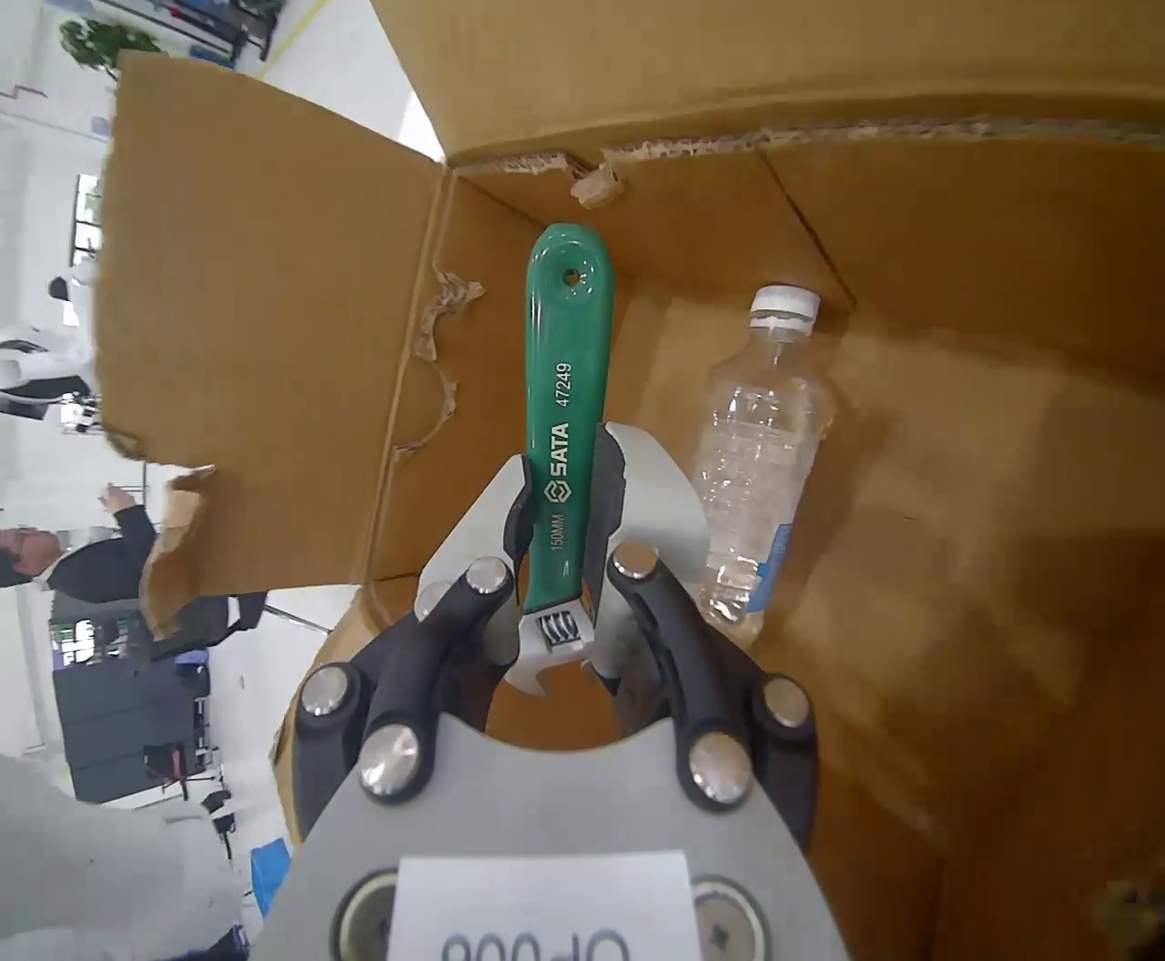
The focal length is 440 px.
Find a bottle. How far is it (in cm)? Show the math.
Position in the image: (766, 409)
Edge pixels: (700, 443), (805, 479)
Size in the image = sqrt((805 - 700)**2 + (479 - 443)**2) = 111 px
True size ~ 5.5 cm
Distance from the camera = focal length * true size / size in the image = 440 * 5.5 / 111 = 21.8 cm
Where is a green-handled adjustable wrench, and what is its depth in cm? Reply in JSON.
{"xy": [568, 275], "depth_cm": 10.6}
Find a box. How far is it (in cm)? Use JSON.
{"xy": [309, 298], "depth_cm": 19.2}
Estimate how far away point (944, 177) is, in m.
0.093
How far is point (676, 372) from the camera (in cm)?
28.7
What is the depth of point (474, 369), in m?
0.249
